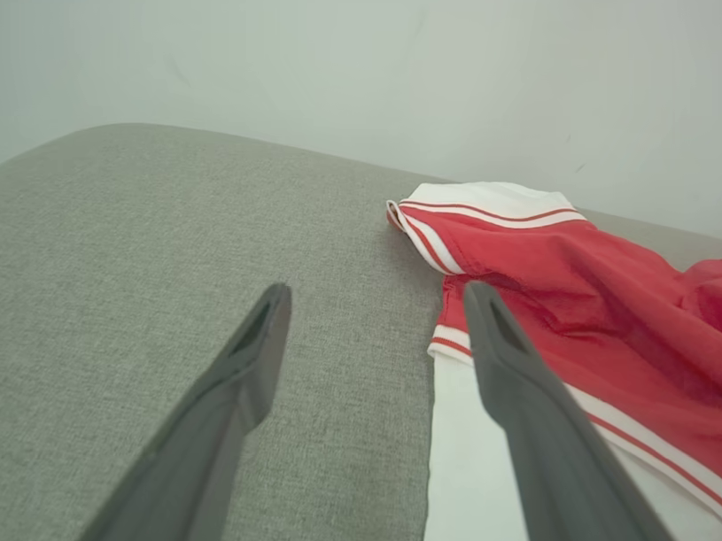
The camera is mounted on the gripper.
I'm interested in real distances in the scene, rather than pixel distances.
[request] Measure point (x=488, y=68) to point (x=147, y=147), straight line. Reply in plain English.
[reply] A straight line from point (x=488, y=68) to point (x=147, y=147) would be 43.2 cm long.
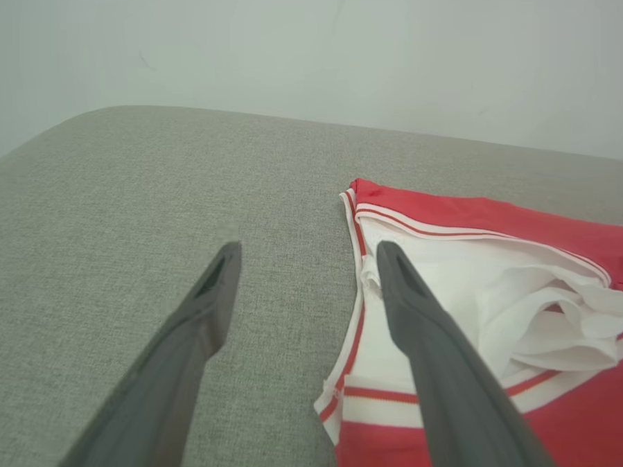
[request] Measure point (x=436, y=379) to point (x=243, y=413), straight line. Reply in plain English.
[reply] A straight line from point (x=436, y=379) to point (x=243, y=413) would be 11.1 cm long.
